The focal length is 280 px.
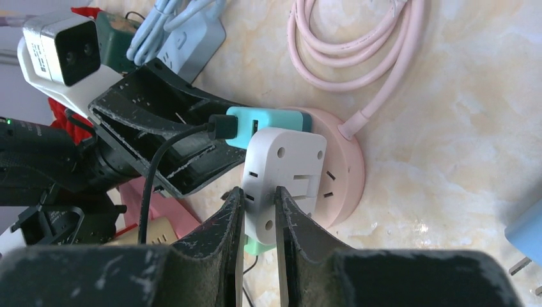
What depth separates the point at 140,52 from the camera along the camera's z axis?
33.0cm

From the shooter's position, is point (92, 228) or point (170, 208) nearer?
point (92, 228)

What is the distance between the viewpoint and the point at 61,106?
0.465 meters

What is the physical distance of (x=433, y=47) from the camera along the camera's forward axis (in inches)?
6.66

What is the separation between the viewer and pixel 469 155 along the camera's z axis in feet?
0.529

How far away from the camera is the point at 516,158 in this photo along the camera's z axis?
0.486 ft

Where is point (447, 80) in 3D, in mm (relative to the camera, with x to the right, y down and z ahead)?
(107, -45, 165)

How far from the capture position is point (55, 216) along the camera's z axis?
0.904ft

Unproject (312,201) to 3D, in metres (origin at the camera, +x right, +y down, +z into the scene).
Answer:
(0.026, 0.029, 0.178)

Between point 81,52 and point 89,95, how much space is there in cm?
3.3

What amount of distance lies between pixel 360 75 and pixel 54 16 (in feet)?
0.738

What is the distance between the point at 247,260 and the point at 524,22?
0.919 ft

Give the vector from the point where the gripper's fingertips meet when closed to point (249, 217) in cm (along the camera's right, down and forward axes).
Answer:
(-0.7, 1.1, -0.6)

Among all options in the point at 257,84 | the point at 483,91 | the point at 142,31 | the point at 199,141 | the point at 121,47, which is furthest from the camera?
the point at 121,47

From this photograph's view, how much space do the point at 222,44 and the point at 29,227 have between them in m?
0.271

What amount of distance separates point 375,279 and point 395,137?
0.565 ft

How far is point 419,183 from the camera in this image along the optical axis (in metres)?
0.179

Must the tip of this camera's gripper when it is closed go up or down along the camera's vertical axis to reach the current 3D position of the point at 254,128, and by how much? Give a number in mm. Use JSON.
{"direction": "up", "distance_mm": 37}

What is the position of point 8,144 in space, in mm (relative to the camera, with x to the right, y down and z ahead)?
(-203, -8, 211)

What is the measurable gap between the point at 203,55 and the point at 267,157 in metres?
0.200

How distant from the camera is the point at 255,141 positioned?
14.1cm

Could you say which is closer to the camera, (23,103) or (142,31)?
(142,31)

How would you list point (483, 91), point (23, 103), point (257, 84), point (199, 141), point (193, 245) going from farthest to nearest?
1. point (23, 103)
2. point (257, 84)
3. point (199, 141)
4. point (483, 91)
5. point (193, 245)

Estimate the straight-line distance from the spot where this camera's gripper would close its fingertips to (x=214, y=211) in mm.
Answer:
186

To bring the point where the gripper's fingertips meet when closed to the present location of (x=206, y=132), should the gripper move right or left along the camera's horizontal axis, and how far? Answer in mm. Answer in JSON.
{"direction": "left", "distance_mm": 44}

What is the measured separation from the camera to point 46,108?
2.522 feet

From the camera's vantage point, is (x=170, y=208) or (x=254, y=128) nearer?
(x=254, y=128)
